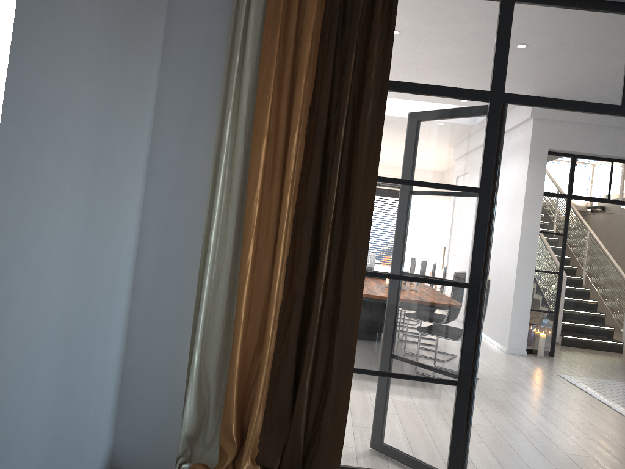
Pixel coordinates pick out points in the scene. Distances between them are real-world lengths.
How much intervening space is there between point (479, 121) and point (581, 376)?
4.43 m

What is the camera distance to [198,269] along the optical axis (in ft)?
8.92

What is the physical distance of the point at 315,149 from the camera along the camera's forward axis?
2611mm

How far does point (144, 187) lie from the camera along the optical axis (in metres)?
2.73

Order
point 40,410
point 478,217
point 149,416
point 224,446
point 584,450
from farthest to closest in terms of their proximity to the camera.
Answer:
point 584,450
point 478,217
point 149,416
point 224,446
point 40,410

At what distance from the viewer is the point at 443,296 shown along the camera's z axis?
290cm

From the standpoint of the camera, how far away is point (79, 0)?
1866mm

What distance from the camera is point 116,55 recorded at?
2218 millimetres

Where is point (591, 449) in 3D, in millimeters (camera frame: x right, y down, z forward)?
(1948, 1603, 3783)

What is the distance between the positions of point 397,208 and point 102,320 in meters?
1.57

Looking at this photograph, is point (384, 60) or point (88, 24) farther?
point (384, 60)

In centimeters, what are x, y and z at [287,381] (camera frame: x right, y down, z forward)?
(-12, 77, 257)

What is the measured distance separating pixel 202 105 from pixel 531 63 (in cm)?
176

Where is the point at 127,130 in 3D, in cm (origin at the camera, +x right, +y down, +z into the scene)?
(-83, -40, 243)

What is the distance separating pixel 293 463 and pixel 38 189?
1.65m

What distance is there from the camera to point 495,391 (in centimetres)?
506

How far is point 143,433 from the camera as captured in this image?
8.89ft

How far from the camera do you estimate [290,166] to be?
8.49 ft

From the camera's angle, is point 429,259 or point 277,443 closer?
point 277,443

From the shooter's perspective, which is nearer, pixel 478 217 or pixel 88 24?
pixel 88 24

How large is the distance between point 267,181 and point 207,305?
0.67m

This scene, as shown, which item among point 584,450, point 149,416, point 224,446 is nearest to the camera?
point 224,446

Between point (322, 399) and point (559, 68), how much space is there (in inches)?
83.7
